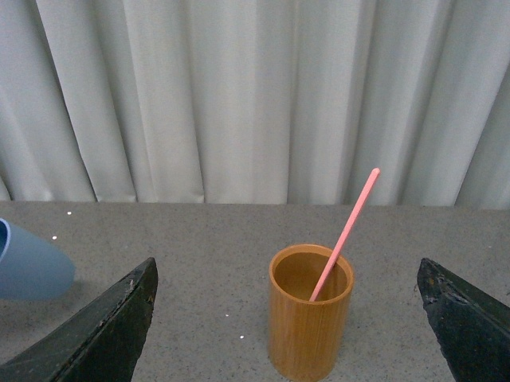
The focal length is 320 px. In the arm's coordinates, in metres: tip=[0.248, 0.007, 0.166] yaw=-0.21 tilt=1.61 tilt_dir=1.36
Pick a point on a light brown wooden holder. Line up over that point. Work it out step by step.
Light brown wooden holder: at (305, 328)
Going straight down, the gripper lands: below the picture
Gap right in the picture: about 0.033 m
Gap up in the picture: about 0.126 m
Picture right, in the arm's axes = (cos(yaw), sin(yaw)) = (cos(-0.21), sin(-0.21)) = (0.978, -0.208)
Picture up, in the arm's axes = (-sin(yaw), cos(yaw)) = (0.208, 0.978)
Move = gap right * picture right + gap up * picture up = 0.033 * (0.978, -0.208) + 0.126 * (0.208, 0.978) = (0.058, 0.116) m
Target = tip + move = (0.248, 0.007) + (0.058, 0.116) = (0.306, 0.123) m
Distance to move = sqrt(0.058^2 + 0.116^2) = 0.130 m
Lined up before the move (within 0.02 m)? 0.130 >= 0.02, so no
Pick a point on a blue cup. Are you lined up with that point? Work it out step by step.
Blue cup: at (36, 270)
Going straight down, the gripper lands: below the picture
Gap right in the picture: about -0.260 m
Gap up in the picture: about 0.192 m
Picture right, in the arm's axes = (cos(yaw), sin(yaw)) = (cos(-0.21), sin(-0.21)) = (0.978, -0.208)
Picture up, in the arm's axes = (-sin(yaw), cos(yaw)) = (0.208, 0.978)
Move = gap right * picture right + gap up * picture up = -0.260 * (0.978, -0.208) + 0.192 * (0.208, 0.978) = (-0.214, 0.242) m
Target = tip + move = (0.248, 0.007) + (-0.214, 0.242) = (0.034, 0.249) m
Distance to move = sqrt((-0.214)^2 + 0.242^2) = 0.323 m
Lined up (within 0.02 m)? 0.323 >= 0.02, so no
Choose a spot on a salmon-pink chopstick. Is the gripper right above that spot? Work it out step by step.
Salmon-pink chopstick: at (376, 171)
Going straight down, the gripper lands: below the picture
Gap right in the picture: about 0.108 m
Gap up in the picture: about 0.208 m
Picture right, in the arm's axes = (cos(yaw), sin(yaw)) = (cos(-0.21), sin(-0.21)) = (0.978, -0.208)
Picture up, in the arm's axes = (-sin(yaw), cos(yaw)) = (0.208, 0.978)
Move = gap right * picture right + gap up * picture up = 0.108 * (0.978, -0.208) + 0.208 * (0.208, 0.978) = (0.149, 0.181) m
Target = tip + move = (0.248, 0.007) + (0.149, 0.181) = (0.397, 0.188) m
Distance to move = sqrt(0.149^2 + 0.181^2) = 0.234 m
Lined up (within 0.02 m)? 0.234 >= 0.02, so no
